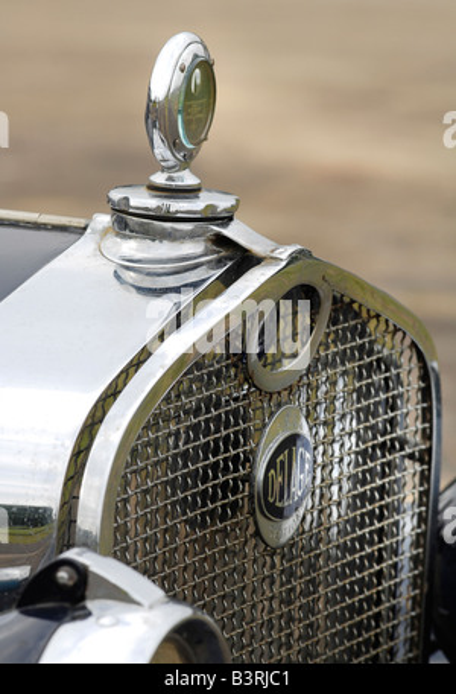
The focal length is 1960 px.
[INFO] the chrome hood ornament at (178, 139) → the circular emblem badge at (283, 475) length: 0.27 meters
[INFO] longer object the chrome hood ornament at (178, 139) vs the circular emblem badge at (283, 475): The chrome hood ornament
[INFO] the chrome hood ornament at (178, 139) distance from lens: 1.48 meters
